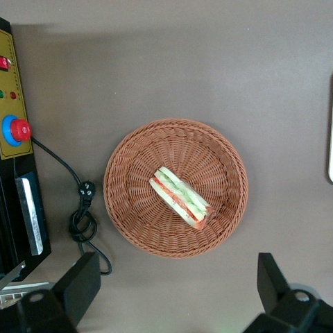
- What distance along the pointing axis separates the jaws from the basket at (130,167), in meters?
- 0.414 m.
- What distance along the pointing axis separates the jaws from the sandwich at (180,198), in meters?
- 0.343 m.
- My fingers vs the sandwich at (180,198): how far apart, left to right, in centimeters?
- Left: 2.6 cm.
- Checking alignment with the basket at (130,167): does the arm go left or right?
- Left.
